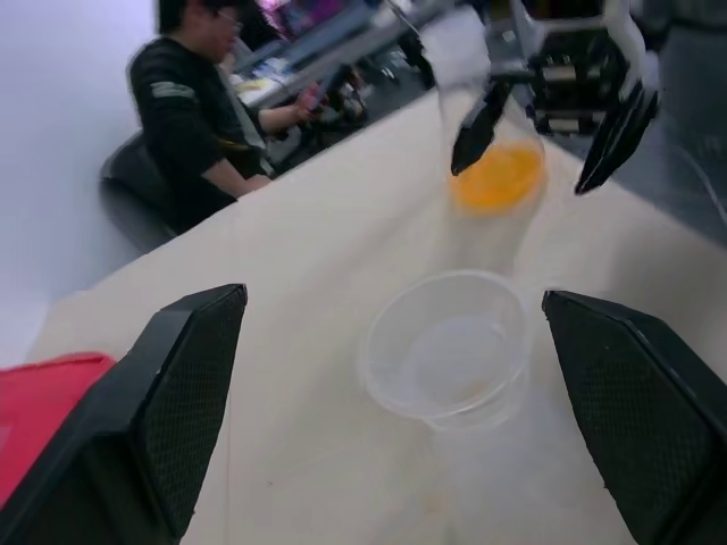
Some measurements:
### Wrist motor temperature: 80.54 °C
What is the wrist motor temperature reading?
80.54 °C

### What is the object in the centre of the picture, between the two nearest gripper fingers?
It is an empty, see-through cup.

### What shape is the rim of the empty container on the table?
The rim is round.

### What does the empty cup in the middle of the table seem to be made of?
Clear plastic

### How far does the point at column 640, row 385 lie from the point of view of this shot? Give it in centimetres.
6.8 cm

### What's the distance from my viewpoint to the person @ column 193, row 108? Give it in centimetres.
93.6 cm

